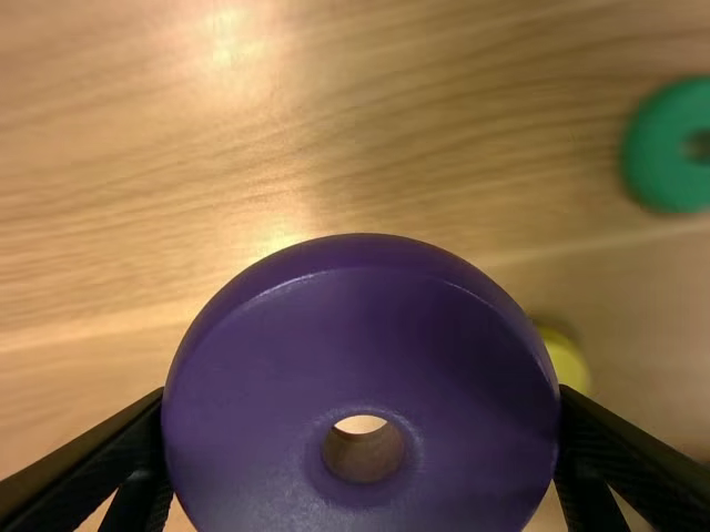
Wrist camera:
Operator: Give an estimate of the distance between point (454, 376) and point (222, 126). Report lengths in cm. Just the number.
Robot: 16.4
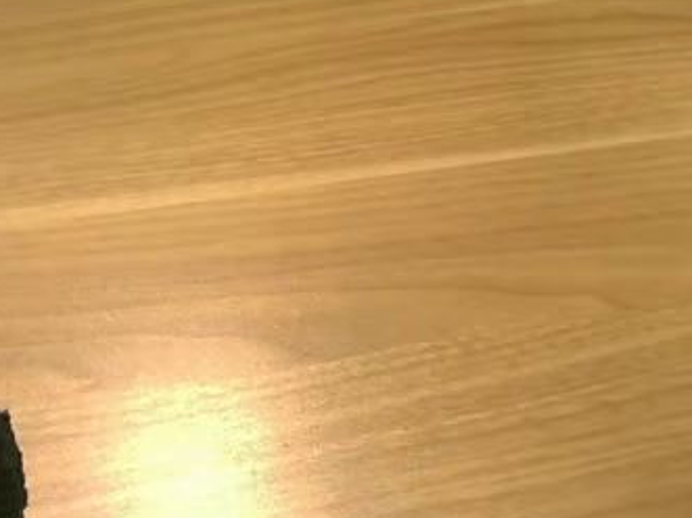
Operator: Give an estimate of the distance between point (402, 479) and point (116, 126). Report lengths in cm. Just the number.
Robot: 20.0
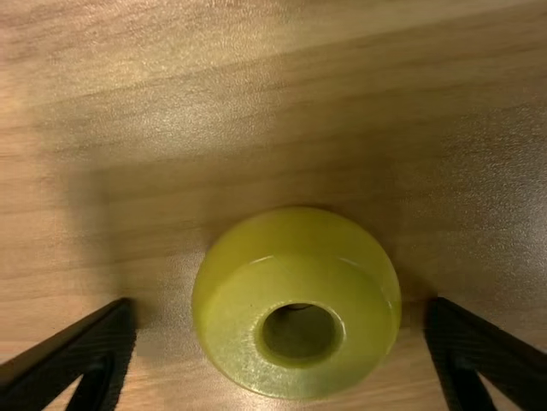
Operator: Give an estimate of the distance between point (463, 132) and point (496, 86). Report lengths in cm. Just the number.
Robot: 1.1
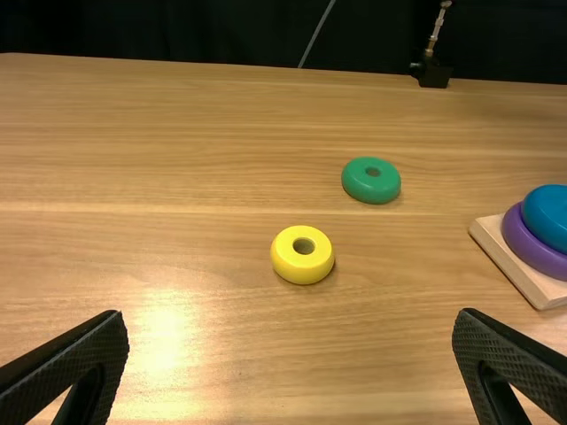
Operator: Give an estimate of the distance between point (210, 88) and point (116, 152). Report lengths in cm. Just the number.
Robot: 18.7
